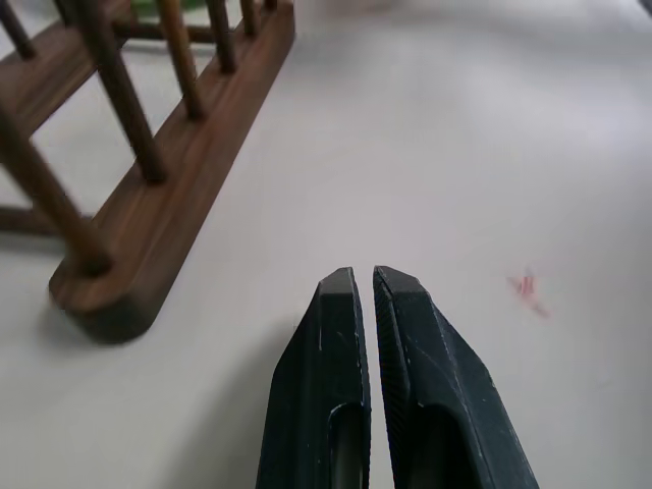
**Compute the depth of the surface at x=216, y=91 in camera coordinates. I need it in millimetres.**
172 mm.

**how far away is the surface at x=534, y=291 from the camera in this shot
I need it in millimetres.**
129 mm.

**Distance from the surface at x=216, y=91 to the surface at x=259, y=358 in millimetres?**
117 mm.

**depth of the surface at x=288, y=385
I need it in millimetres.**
66 mm.

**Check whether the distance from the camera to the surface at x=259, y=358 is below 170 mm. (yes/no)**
Yes.

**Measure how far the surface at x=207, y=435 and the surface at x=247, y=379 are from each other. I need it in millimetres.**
17 mm.

